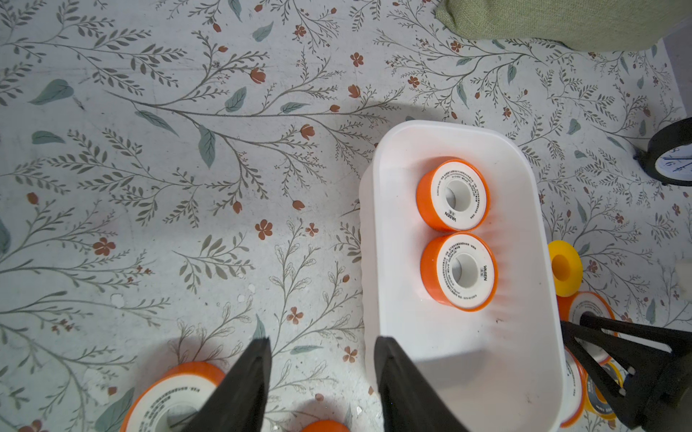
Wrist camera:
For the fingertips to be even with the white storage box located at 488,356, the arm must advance 9.4 cm.
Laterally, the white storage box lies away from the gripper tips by 16.0 cm to the right.
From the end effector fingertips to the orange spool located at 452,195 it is 21.6 cm.
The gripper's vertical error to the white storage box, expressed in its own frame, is 14.1 cm down.
